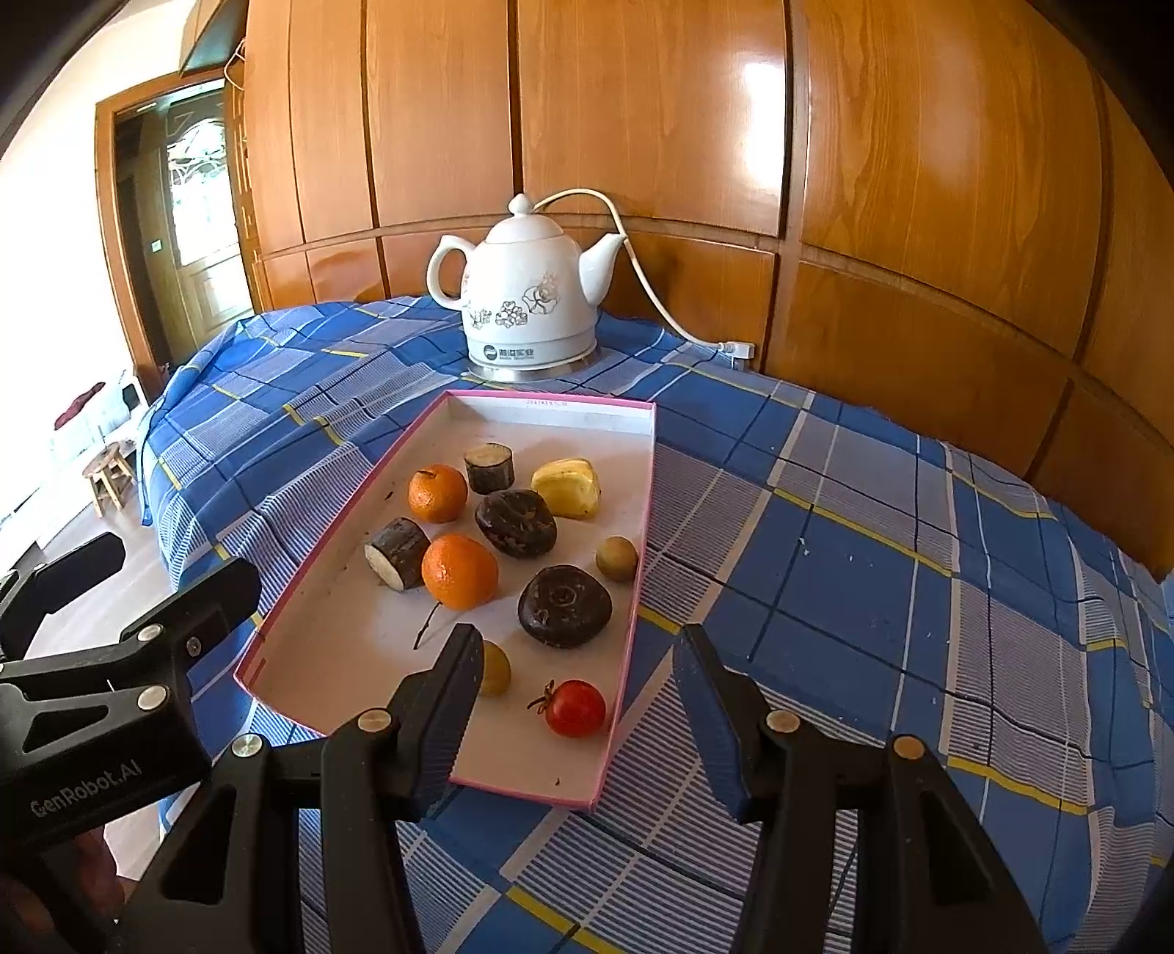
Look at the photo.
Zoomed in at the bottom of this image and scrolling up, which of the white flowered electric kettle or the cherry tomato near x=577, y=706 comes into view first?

The cherry tomato

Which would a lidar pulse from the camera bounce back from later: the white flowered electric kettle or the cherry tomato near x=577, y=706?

The white flowered electric kettle

